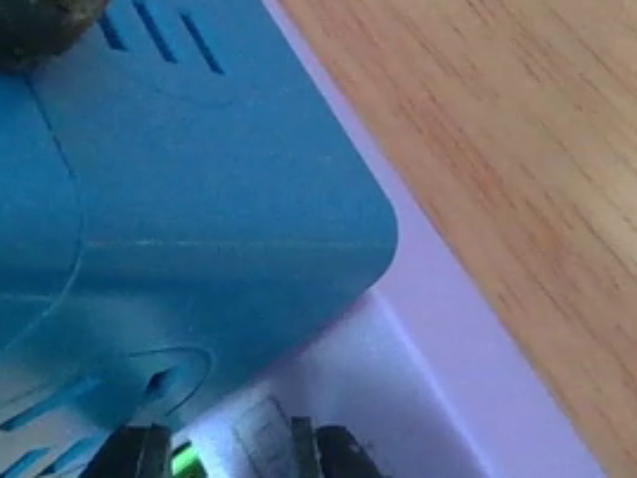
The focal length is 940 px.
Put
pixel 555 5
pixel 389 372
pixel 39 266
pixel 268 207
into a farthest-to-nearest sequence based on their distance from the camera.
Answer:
1. pixel 555 5
2. pixel 389 372
3. pixel 268 207
4. pixel 39 266

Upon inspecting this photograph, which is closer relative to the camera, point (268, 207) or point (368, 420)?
point (268, 207)

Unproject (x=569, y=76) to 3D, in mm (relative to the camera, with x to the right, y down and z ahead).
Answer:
(32, -21, 123)

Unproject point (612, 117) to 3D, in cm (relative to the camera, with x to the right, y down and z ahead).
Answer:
(3.7, -1.6, 12.0)

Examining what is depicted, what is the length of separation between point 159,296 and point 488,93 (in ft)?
0.24

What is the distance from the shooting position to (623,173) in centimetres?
11.9

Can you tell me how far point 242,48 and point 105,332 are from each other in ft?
0.12

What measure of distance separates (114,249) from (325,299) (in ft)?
0.11

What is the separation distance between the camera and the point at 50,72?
64 millimetres

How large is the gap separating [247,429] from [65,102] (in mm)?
54

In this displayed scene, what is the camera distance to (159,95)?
2.92 inches

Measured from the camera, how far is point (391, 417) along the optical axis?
0.325ft

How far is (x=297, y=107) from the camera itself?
0.307 feet

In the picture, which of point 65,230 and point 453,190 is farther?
point 453,190

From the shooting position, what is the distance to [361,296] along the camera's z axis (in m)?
0.10

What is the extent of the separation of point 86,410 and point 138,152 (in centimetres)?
2.8

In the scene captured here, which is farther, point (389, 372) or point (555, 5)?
point (555, 5)

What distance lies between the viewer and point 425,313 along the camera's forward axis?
106 mm

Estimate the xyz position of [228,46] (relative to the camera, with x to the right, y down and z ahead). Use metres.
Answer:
(-0.009, -0.019, 0.091)

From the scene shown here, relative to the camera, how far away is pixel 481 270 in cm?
12.7

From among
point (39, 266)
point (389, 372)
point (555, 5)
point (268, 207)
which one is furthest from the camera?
point (555, 5)

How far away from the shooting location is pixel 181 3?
0.09m
